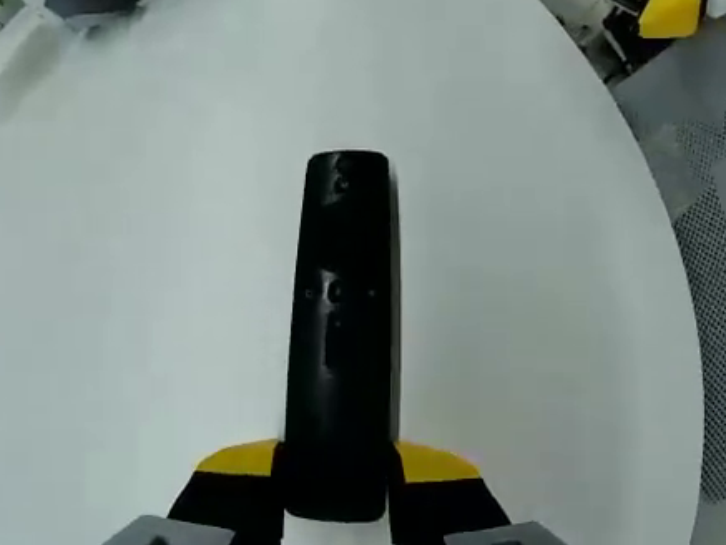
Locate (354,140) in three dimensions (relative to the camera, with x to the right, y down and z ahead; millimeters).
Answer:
(-4, -68, 173)

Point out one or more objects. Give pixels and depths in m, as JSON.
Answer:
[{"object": "white table", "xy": [125, 256], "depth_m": 0.148}, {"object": "black remote control", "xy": [341, 323], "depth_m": 0.120}]

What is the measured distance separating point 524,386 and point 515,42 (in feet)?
0.831

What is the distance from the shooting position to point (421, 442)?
0.126 metres

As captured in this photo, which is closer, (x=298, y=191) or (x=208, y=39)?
(x=298, y=191)

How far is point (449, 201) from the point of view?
162 mm

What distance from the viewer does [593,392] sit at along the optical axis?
13.3cm

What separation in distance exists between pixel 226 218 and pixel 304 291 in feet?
0.204

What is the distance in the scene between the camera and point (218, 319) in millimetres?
140

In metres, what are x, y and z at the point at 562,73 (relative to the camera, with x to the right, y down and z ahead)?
(0.157, -0.153, 0.209)

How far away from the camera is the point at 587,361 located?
138mm

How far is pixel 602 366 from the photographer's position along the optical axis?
137 mm

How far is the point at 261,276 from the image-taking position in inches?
5.78

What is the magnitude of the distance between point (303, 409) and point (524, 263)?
4.57 inches

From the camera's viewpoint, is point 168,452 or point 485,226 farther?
point 485,226

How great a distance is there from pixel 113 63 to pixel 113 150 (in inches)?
4.85

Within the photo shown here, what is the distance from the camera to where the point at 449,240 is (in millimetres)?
156

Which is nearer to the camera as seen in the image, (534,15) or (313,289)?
(313,289)
